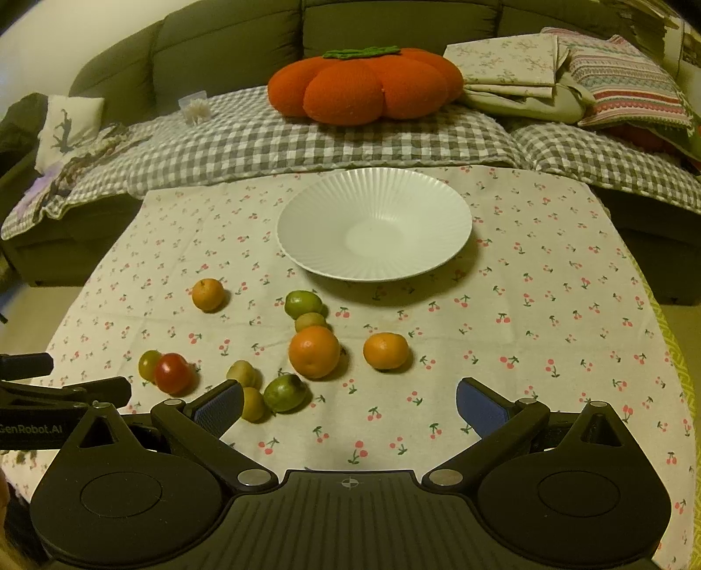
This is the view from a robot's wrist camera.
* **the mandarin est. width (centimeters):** 4
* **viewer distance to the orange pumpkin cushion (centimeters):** 42
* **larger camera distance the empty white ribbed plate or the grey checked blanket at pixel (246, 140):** grey checked blanket
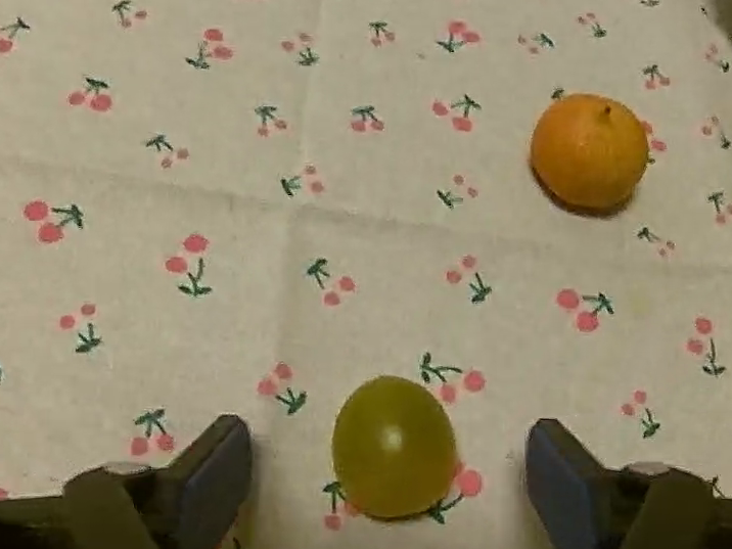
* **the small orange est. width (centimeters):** 4
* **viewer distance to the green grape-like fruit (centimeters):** 15
